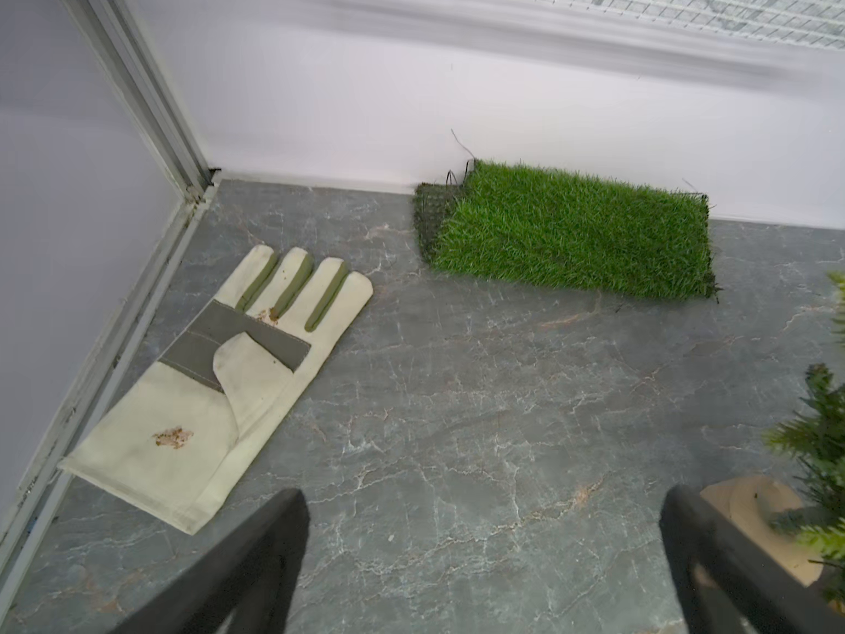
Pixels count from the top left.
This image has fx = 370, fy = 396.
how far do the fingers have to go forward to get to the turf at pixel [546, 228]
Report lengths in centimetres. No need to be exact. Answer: Still 38 centimetres.
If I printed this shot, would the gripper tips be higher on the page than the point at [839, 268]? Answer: No.
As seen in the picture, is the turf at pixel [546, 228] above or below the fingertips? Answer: The turf at pixel [546, 228] appears above the fingertips in the picture.
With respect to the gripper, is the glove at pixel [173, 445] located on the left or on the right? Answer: Left, no doubt.
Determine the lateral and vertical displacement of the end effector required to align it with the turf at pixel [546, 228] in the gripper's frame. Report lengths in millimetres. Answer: The gripper should go 86 millimetres to the right and 42 millimetres down.
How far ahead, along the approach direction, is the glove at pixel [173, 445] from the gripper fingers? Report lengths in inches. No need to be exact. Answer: About 6 inches along the axis.
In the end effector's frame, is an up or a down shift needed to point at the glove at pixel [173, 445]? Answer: Move the gripper down.
